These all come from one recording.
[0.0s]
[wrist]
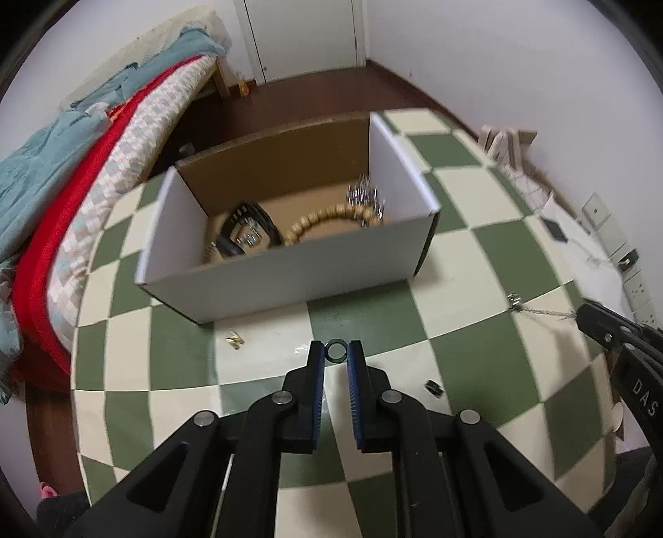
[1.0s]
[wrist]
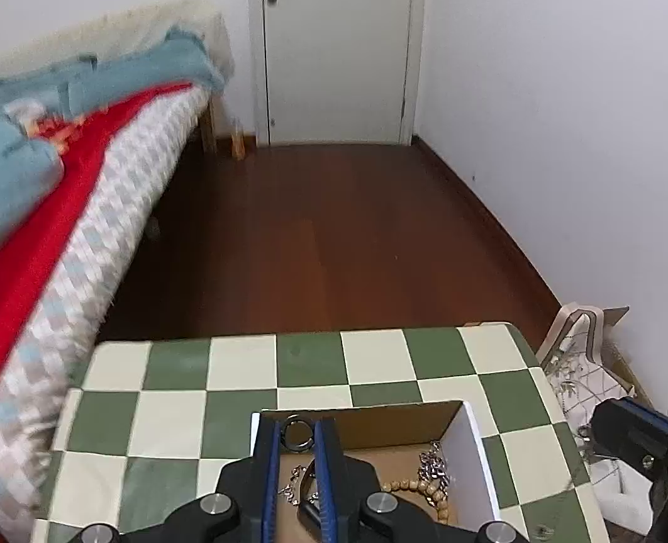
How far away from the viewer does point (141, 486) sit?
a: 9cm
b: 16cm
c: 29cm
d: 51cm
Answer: c
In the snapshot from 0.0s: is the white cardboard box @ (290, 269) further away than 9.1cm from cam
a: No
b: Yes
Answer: b
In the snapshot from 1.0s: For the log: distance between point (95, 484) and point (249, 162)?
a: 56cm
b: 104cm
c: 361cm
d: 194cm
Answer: d
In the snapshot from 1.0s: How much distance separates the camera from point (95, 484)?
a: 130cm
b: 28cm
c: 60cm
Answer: b
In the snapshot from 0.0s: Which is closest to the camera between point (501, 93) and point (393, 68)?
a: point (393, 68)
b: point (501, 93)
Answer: b
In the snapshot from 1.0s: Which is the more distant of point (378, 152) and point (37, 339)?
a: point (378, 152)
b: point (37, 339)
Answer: a
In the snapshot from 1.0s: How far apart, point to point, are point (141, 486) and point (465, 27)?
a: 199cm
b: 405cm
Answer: a
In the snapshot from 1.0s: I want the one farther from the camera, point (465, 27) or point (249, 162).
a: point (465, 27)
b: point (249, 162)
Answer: b
